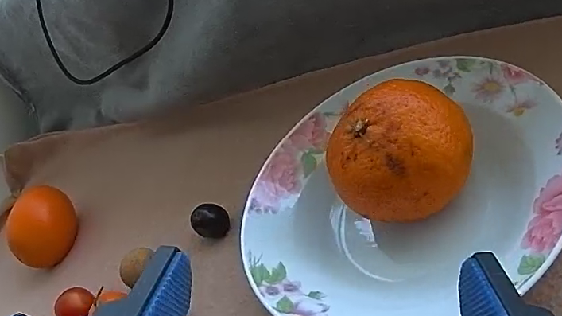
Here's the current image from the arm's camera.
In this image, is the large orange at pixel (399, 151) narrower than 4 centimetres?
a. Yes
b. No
b.
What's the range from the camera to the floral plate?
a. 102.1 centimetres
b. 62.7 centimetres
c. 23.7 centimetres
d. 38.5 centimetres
c.
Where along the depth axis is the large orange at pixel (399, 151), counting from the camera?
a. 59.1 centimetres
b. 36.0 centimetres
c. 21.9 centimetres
c.
